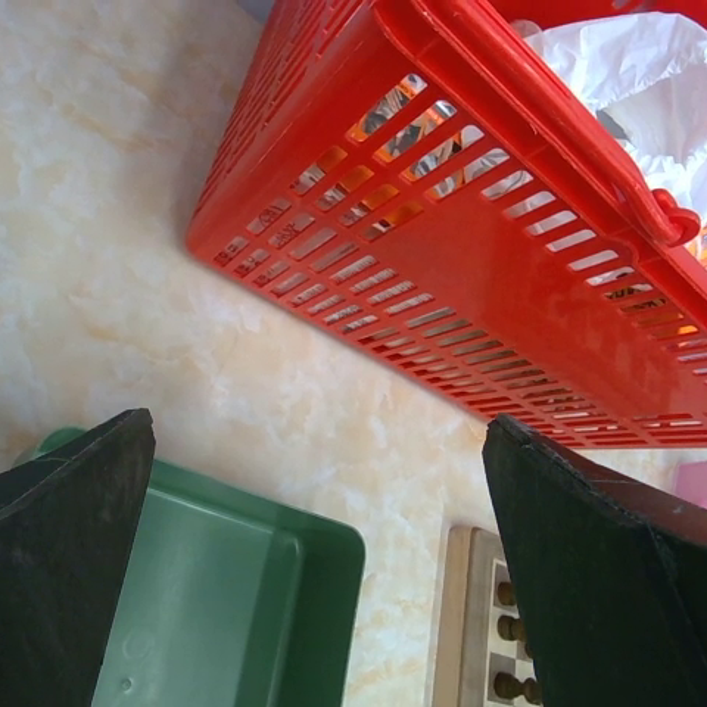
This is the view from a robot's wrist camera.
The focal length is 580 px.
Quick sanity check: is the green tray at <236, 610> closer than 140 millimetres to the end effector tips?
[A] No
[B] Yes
[A] No
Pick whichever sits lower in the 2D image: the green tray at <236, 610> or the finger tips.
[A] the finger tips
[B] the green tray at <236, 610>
[B] the green tray at <236, 610>
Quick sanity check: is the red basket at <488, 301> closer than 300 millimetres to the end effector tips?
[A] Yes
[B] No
[A] Yes
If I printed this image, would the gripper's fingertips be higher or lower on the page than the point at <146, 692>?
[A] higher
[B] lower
[A] higher
